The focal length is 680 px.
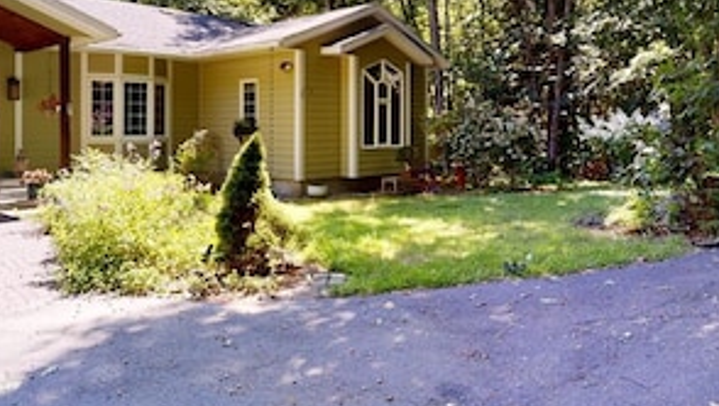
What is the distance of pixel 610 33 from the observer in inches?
558

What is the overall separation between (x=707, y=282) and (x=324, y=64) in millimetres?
9210

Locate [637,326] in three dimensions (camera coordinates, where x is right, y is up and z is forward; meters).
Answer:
(1.68, -0.73, 4.06)

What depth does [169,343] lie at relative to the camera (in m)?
4.57

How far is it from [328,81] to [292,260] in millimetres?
6680

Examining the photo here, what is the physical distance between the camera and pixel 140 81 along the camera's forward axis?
13.8 m

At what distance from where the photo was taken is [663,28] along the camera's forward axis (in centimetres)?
752

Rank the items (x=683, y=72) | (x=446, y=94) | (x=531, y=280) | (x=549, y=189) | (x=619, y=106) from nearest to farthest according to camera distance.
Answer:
(x=531, y=280) → (x=683, y=72) → (x=549, y=189) → (x=619, y=106) → (x=446, y=94)

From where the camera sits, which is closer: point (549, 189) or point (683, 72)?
point (683, 72)

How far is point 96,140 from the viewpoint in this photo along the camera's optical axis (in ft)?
43.1

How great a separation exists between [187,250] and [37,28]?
638 cm

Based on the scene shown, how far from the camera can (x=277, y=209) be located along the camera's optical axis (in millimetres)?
7351

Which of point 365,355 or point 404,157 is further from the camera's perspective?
point 404,157

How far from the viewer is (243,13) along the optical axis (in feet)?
82.4

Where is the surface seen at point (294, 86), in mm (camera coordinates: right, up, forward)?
(-1164, 2178, 12433)

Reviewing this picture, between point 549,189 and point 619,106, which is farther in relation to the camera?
point 619,106

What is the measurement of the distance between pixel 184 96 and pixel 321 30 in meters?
3.98

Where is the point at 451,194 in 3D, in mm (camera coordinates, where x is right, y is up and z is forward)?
(1794, 202, 12956)

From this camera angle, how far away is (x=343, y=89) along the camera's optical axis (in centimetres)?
1300

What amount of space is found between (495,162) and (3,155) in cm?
921

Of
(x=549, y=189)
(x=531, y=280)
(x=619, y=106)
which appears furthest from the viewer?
(x=619, y=106)

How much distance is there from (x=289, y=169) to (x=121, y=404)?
9.21m

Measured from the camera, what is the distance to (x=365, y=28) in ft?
43.6
